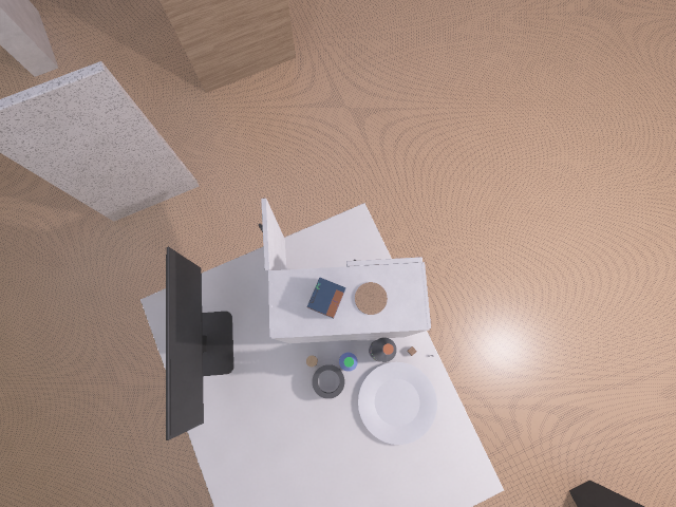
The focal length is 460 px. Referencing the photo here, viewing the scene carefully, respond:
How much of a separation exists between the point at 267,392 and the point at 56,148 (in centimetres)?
131.8

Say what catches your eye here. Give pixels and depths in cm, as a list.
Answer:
- bottle (382, 350): 135.1 cm
- box (326, 297): 118.2 cm
- monitor (191, 344): 142.4 cm

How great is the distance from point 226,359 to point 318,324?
56.9cm

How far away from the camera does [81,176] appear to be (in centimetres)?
214.9

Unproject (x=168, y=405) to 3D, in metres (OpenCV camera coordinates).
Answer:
(-0.439, 0.392, 1.200)

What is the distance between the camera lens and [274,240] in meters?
1.377

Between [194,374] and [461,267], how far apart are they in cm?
167.6

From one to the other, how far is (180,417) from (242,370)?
0.361 metres

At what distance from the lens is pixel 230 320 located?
5.397 feet

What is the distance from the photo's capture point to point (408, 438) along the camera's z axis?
5.096ft

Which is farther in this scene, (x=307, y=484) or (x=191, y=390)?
(x=307, y=484)

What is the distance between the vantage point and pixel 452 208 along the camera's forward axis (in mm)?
2703

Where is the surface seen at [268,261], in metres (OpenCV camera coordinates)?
(-0.184, 0.021, 1.233)

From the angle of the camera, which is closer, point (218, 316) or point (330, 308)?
point (330, 308)

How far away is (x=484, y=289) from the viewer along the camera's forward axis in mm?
2598

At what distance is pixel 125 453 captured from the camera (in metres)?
2.412

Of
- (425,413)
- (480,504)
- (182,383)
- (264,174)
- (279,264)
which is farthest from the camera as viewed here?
(264,174)

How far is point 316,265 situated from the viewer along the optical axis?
169.8 cm
